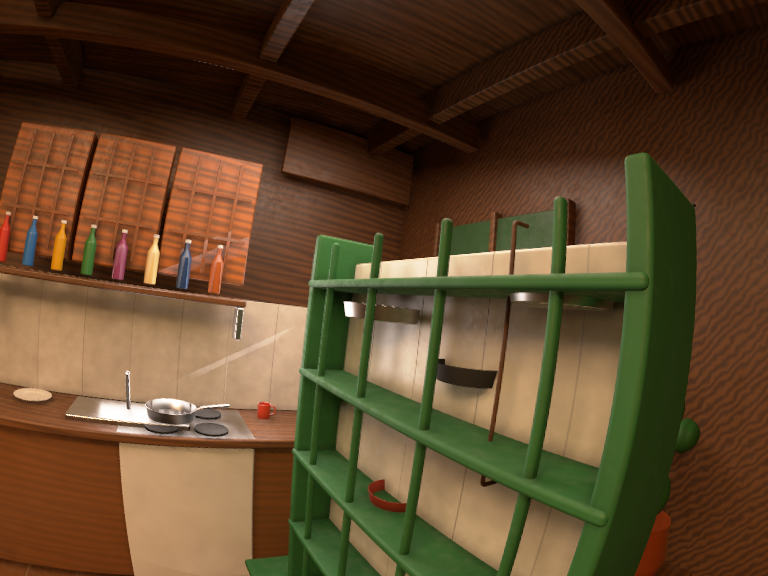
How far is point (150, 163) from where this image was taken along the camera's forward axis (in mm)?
1790

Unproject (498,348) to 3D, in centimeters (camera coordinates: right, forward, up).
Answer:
(29.8, 98.3, -15.7)

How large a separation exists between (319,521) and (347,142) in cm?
258.2

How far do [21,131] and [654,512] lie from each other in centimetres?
300.2

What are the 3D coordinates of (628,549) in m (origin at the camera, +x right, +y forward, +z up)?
(0.479, 0.542, -0.512)

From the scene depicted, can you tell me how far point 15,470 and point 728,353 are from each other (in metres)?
3.233

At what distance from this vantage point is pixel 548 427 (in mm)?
808

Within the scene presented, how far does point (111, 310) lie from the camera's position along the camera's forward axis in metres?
1.873

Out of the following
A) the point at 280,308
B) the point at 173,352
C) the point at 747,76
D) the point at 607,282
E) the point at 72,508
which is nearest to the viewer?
the point at 607,282

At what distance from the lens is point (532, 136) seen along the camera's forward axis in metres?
2.186

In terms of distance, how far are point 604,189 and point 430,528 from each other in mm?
1726

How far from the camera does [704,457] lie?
1119 mm

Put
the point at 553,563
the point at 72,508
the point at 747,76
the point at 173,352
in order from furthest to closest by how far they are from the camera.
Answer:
1. the point at 173,352
2. the point at 72,508
3. the point at 747,76
4. the point at 553,563

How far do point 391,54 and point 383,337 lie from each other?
1.602m

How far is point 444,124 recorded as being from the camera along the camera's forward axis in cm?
237.4

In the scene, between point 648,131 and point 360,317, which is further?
point 648,131

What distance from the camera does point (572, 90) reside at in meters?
1.925

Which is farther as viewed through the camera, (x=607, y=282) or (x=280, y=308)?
(x=280, y=308)

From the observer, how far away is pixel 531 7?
1.400 metres

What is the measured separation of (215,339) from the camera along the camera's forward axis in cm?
220.3

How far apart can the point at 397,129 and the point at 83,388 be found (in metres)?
2.657

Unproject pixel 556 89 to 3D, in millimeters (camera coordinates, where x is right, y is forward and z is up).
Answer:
(1055, 2028, 1214)

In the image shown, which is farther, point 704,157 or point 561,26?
point 561,26
